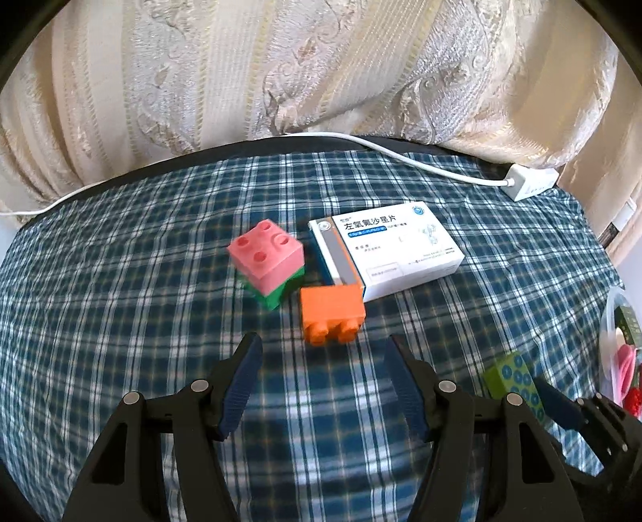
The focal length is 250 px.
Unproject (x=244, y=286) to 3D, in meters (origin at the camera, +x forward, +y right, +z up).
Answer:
(0.157, -0.051, -0.009)

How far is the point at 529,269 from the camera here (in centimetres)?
17.9

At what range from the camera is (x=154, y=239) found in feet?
0.595

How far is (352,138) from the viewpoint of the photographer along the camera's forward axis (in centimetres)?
27.3

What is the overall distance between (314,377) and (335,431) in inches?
1.29

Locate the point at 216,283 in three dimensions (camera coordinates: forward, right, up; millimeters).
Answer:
(160, -73, -7)

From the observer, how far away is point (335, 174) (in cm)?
23.9

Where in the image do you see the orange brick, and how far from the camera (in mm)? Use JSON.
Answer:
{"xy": [332, 313], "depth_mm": 119}

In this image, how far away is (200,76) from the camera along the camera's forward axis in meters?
0.185

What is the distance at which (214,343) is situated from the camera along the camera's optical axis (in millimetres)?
135

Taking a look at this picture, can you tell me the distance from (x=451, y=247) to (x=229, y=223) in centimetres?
17.4

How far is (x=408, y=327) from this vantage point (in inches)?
5.79

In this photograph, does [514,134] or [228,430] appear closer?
[228,430]

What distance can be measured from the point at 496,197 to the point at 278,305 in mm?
284

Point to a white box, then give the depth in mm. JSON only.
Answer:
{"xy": [389, 249], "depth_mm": 157}

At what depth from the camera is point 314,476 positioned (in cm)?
9.5

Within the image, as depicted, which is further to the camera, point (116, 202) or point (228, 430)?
point (116, 202)

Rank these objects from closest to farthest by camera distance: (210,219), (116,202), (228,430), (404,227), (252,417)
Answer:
(228,430), (252,417), (404,227), (210,219), (116,202)

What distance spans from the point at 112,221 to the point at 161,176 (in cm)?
8.3
